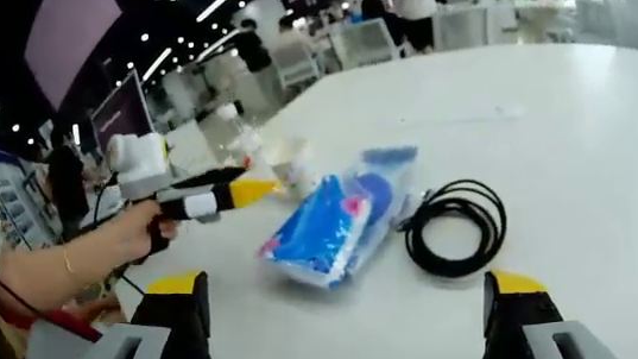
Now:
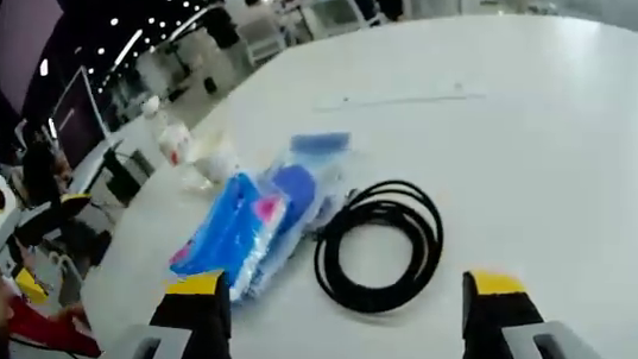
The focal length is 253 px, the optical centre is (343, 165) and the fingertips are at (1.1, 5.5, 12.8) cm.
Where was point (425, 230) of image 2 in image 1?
[489, 217]
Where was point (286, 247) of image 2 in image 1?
[376, 236]
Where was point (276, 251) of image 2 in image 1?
[366, 239]
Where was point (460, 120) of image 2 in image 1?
[503, 137]
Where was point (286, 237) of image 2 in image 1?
[375, 228]
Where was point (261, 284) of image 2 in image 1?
[357, 266]
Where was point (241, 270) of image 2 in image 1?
[337, 255]
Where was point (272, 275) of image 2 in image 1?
[365, 258]
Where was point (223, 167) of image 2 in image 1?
[302, 172]
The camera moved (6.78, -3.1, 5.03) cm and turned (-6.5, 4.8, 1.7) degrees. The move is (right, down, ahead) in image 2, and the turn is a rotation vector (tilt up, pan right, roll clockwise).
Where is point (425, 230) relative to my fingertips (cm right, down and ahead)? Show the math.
In image 1: (489, 217)
Lens distortion: too large to triangulate
Depth ≈ 19.6 cm
Right of the camera ≈ 6.8 cm
Down from the camera ≈ 5.4 cm
Offset = (right, down, depth) − fingertips = (6.8, 5.4, 19.6) − (1.1, 5.5, 12.8) = (5.7, -0.1, 6.8) cm
Is that point where the fingertips would close? no
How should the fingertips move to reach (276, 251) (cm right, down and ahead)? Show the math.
In image 1: (366, 239)
Lens distortion: too large to triangulate
Depth ≈ 22.4 cm
Right of the camera ≈ -6.4 cm
Down from the camera ≈ 8.2 cm
Offset = (right, down, depth) − fingertips = (-6.4, 8.2, 22.4) − (1.1, 5.5, 12.8) = (-7.5, 2.7, 9.6) cm
Is that point where the fingertips would close? no
